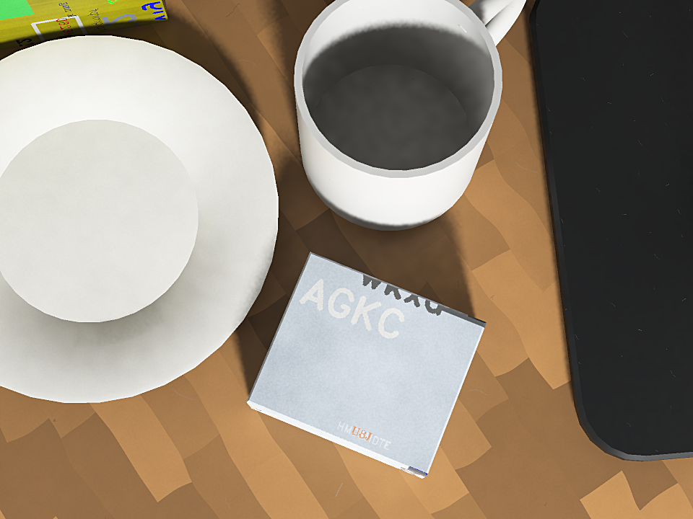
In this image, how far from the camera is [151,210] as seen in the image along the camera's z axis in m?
0.536

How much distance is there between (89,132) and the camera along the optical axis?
0.543 metres

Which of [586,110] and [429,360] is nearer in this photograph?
[429,360]

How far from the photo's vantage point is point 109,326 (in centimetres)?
52.4

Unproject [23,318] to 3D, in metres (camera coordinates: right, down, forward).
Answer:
(-0.137, 0.025, 0.523)

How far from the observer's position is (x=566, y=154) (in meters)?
0.536

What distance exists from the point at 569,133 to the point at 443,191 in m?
0.078

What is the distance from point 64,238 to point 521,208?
20.0 centimetres

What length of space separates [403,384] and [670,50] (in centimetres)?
19.4

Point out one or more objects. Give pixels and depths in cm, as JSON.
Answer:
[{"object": "box", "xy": [367, 365], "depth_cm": 49.7}, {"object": "plate", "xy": [123, 218], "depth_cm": 53.5}]

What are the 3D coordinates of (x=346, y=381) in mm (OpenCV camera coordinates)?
(0, 49, 495)

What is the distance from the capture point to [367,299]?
0.502 meters

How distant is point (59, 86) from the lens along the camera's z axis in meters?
0.541

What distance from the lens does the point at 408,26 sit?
507mm

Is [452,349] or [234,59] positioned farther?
[234,59]

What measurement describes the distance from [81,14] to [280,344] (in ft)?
0.558

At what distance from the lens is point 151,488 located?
0.515 metres
